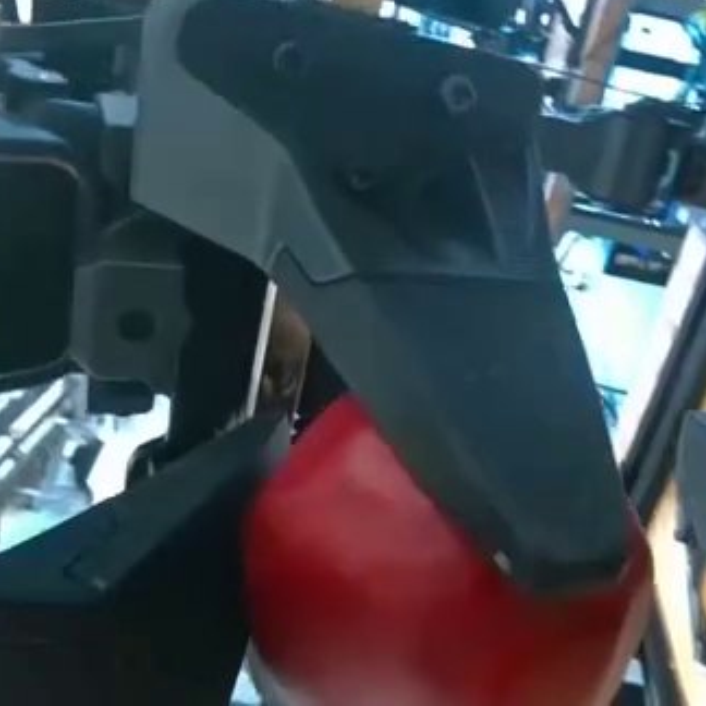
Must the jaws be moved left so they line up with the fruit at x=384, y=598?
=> yes
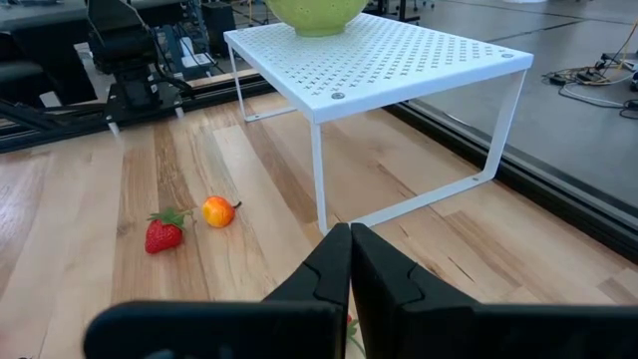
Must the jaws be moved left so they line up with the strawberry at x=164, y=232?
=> yes
